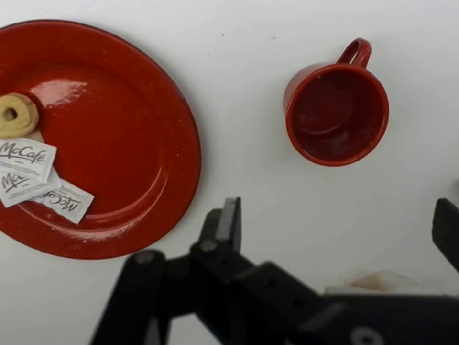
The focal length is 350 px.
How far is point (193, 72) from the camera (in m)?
0.366
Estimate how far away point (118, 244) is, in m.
0.410
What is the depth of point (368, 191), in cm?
43.2
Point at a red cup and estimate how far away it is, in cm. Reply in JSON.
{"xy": [336, 98], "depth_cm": 37.5}
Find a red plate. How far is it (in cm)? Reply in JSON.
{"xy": [117, 121], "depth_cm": 37.6}
